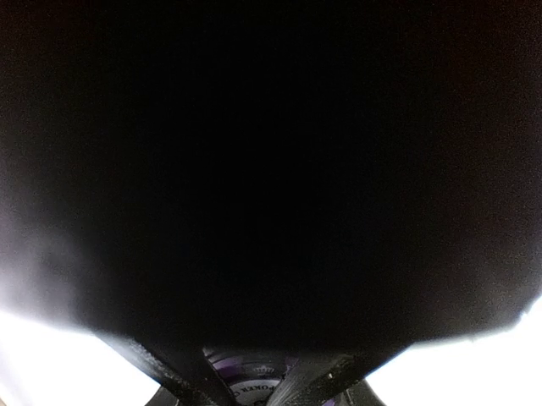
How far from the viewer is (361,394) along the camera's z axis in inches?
2.41

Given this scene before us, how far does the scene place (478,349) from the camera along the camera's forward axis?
19.3 centimetres

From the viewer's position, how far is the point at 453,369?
0.20m

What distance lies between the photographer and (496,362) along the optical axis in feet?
0.64

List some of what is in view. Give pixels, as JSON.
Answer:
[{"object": "purple chip", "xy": [246, 384]}]

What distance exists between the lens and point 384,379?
0.686 ft
